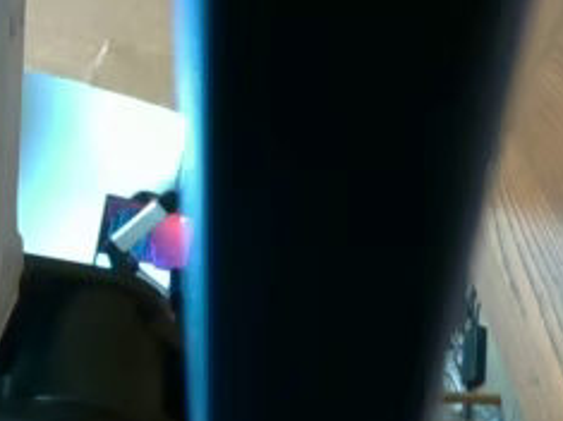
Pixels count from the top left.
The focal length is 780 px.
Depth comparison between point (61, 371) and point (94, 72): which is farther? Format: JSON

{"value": "point (94, 72)"}

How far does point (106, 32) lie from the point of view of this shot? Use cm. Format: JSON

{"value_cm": 85.5}

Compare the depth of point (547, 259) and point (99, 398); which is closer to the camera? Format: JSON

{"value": "point (99, 398)"}

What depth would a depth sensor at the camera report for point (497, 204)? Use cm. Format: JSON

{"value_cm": 82.6}

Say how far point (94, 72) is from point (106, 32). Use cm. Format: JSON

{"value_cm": 6.2}

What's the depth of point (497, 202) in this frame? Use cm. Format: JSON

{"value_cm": 82.8}

